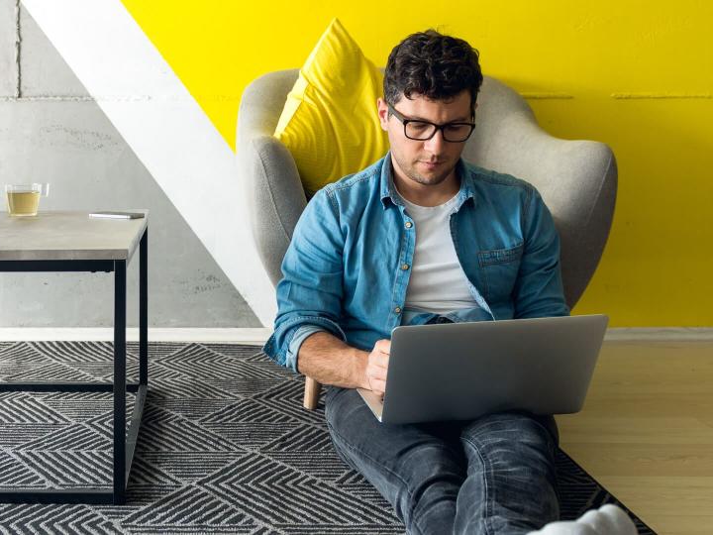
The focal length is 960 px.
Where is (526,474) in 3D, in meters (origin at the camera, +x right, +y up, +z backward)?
(0.25, -0.30, -1.42)

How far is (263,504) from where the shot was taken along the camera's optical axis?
5.98 ft

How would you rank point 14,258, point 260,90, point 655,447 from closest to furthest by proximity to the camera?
point 14,258
point 655,447
point 260,90

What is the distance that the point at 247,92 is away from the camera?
9.31 feet

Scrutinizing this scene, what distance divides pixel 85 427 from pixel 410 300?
3.00 feet

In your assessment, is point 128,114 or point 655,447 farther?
point 128,114

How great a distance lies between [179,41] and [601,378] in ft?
5.43

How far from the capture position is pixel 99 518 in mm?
1730

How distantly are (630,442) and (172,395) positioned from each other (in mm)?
1150

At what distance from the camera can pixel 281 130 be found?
8.32 ft

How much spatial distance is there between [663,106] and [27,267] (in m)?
2.29

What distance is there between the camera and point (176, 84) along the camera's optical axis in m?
3.03

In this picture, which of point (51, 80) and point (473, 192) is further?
point (51, 80)

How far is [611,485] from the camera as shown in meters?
2.00

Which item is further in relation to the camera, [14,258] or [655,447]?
[655,447]

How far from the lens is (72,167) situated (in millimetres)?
3033

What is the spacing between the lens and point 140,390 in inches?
96.1

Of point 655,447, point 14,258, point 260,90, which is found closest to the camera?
point 14,258

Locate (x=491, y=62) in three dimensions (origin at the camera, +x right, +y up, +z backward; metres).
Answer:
(0.44, 0.67, -3.14)

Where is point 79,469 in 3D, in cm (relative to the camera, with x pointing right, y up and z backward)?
(-58, -42, -197)

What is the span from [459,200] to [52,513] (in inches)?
37.2

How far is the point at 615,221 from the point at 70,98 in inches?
71.9

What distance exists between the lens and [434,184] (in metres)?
1.74
